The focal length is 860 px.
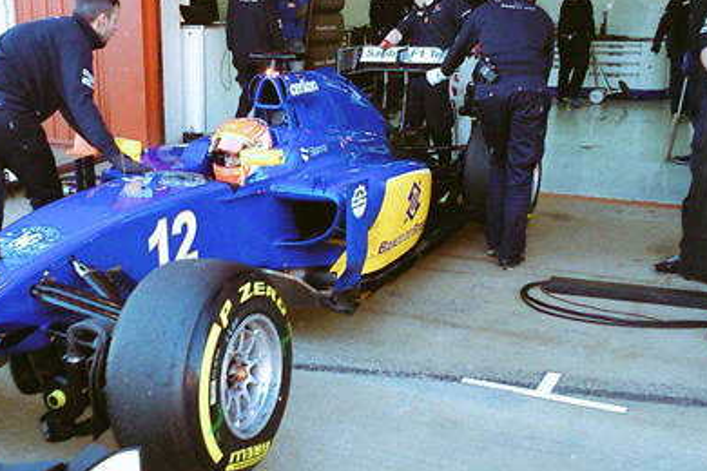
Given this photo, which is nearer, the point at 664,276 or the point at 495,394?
the point at 495,394

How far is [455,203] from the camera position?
6.80m

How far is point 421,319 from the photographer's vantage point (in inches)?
201

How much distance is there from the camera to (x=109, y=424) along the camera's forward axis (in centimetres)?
284

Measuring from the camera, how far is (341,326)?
492cm

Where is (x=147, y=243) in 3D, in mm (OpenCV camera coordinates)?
(-915, 36, 3758)

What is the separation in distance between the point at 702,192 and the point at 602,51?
12.8 meters

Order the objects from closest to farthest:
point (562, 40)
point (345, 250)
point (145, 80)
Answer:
point (345, 250)
point (145, 80)
point (562, 40)

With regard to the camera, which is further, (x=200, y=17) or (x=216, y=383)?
(x=200, y=17)

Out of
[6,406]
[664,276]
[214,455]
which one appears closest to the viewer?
[214,455]

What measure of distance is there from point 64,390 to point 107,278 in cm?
74

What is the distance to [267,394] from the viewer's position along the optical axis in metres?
3.15

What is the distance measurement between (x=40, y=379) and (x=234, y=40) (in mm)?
7666

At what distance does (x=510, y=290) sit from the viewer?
572cm

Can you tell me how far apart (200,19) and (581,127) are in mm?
6280

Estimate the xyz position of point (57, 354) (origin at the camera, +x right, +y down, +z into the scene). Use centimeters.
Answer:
(-114, 46, 322)

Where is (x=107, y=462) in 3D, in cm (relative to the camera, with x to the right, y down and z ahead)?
(-68, 63, 233)

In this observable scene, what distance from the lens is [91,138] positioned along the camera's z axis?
4.24 metres

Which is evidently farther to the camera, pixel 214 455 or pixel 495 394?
pixel 495 394

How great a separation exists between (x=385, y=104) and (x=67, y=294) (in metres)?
4.24

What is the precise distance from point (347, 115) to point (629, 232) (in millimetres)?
2987

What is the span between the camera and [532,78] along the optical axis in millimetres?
5853

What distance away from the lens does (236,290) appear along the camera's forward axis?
2.91 metres
